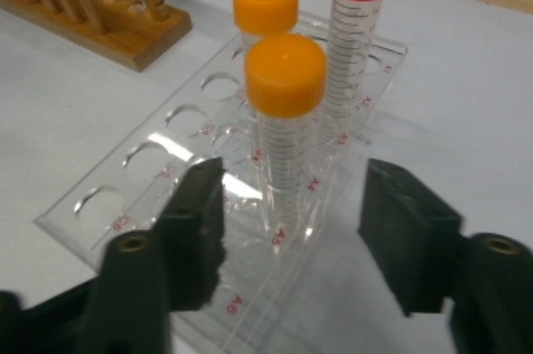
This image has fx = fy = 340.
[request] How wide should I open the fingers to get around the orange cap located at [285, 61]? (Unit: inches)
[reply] approx. 0.8 in
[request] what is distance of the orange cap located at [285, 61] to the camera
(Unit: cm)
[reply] approx. 8.2 cm
